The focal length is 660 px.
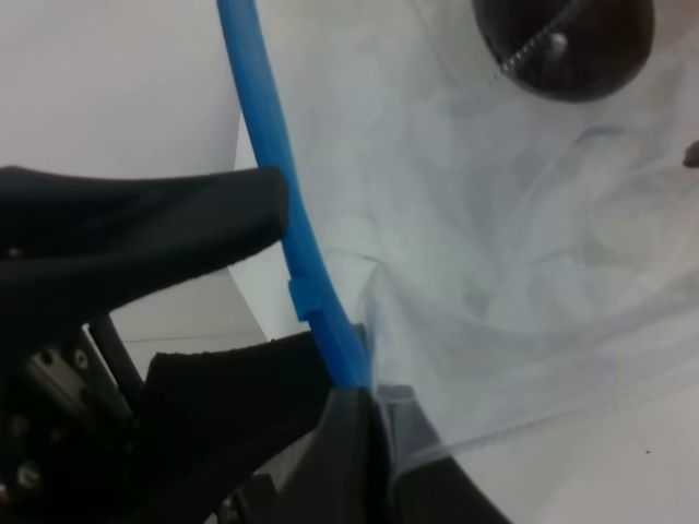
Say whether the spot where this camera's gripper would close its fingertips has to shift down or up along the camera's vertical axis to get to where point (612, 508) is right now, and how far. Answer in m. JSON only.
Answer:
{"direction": "down", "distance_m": 0.065}

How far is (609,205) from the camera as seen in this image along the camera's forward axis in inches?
10.21

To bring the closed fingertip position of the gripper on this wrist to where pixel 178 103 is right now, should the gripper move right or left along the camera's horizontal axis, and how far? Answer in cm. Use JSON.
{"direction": "left", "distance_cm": 19.1}

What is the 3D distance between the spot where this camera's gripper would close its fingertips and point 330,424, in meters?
0.021

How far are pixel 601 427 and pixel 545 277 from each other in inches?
2.60

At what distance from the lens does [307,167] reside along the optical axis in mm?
548

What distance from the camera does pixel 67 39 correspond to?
2.084ft

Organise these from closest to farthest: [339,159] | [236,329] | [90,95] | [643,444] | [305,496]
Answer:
[305,496]
[643,444]
[339,159]
[90,95]
[236,329]

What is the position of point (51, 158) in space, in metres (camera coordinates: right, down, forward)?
(-0.328, -0.114, 0.733)

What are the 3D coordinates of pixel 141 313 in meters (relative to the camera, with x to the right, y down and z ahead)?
(-0.454, 0.110, 1.439)

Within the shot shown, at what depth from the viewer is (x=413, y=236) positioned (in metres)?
0.392

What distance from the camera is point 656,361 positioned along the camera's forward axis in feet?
0.794

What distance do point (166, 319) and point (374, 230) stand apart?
1129 mm

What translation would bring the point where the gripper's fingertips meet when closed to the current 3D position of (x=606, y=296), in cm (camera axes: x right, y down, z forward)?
(9.7, -1.7, 14.1)

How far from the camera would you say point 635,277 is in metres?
0.250

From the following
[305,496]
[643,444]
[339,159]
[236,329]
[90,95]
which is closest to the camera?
[305,496]

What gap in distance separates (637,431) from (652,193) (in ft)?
0.288

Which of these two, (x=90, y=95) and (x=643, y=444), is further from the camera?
(x=90, y=95)

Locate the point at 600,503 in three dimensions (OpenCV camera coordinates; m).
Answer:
(0.098, 0.095, 0.265)

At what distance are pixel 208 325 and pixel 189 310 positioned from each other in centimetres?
6.8

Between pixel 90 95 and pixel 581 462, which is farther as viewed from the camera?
pixel 90 95

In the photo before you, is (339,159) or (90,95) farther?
(90,95)

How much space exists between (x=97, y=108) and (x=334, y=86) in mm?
321

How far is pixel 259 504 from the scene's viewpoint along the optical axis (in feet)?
1.721

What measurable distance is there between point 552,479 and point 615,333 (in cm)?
7.4

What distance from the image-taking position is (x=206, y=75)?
709 mm

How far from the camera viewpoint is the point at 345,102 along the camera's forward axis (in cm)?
49.1
